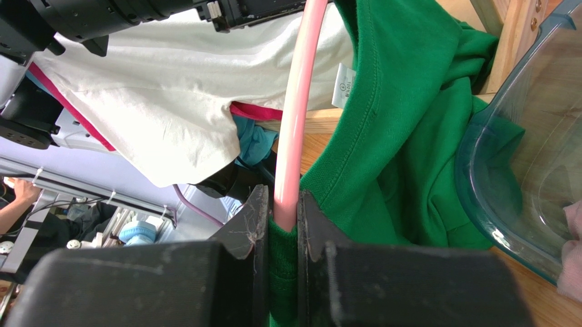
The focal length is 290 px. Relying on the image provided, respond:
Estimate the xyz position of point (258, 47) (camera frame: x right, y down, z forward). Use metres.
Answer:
(-0.042, -0.171, 0.436)

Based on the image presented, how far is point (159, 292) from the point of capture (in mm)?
31

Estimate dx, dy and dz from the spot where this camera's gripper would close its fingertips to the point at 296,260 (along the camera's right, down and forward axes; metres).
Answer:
(0.004, 0.021, -0.037)

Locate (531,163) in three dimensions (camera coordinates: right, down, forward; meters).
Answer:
(0.224, 0.001, 0.266)

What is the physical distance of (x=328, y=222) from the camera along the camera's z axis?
0.098 meters

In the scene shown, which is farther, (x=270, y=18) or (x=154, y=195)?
(x=154, y=195)

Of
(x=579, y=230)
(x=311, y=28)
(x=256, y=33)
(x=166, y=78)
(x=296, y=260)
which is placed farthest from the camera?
(x=256, y=33)

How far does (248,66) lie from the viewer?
0.428 metres

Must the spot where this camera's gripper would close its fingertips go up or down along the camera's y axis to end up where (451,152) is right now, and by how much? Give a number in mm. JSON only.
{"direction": "up", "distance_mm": 26}

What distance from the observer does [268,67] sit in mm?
438

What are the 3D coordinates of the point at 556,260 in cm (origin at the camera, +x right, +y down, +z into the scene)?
(16.5, 6.0, 17.8)

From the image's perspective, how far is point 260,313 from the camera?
79 mm

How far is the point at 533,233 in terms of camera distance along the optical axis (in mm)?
216

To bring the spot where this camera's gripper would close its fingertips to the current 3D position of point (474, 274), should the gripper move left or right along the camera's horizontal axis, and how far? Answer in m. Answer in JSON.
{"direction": "right", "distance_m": 0.021}

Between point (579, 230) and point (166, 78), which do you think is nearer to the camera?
point (579, 230)

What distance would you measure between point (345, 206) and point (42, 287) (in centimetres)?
14.7

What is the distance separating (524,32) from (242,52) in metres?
0.333

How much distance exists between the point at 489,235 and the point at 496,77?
15.8cm

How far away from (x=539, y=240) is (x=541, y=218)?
6.6 cm

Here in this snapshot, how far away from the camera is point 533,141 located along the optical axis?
0.852 feet

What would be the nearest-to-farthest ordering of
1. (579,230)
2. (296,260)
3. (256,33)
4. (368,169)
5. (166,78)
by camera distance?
(296,260) < (368,169) < (579,230) < (166,78) < (256,33)

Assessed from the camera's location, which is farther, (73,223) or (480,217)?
(73,223)

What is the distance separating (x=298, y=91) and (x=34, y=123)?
1.431 ft

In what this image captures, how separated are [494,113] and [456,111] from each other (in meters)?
0.031

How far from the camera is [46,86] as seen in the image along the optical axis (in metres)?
0.367

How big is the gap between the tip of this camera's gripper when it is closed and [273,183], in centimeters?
41.8

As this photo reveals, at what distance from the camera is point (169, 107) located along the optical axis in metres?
0.410
